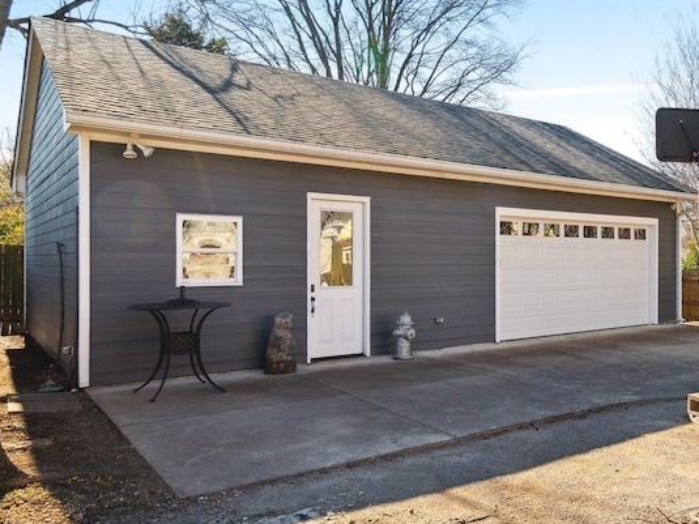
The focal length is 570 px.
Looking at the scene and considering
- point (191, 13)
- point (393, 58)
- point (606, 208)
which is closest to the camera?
point (606, 208)

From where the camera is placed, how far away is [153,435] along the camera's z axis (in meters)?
4.48

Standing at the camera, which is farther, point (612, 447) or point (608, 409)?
point (608, 409)

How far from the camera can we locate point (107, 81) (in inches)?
268

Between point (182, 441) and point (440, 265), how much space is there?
5082 mm

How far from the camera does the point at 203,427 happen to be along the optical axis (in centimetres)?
466

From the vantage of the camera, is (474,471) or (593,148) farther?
(593,148)

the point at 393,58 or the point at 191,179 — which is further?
the point at 393,58

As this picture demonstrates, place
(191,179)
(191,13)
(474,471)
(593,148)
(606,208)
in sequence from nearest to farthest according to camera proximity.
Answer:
(474,471) → (191,179) → (606,208) → (593,148) → (191,13)

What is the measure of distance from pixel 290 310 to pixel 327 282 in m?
0.68

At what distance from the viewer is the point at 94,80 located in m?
6.70

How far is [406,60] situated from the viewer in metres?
21.9

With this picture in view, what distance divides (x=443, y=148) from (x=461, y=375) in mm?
3717

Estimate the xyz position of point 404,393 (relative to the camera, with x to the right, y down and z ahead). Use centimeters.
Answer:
(56, 134, 577)

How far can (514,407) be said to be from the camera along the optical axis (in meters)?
5.20

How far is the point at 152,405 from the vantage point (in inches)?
211

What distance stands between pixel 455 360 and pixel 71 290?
15.9ft

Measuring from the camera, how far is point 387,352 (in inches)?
316

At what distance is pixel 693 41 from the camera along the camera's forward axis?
1669 cm

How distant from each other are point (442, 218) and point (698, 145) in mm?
3741

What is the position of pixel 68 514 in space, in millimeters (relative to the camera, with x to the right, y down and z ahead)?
(-1500, 1348, 3103)

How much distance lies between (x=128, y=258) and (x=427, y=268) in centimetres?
414

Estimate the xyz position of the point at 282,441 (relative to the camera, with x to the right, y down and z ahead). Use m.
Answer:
(-0.50, 1.34, 4.29)
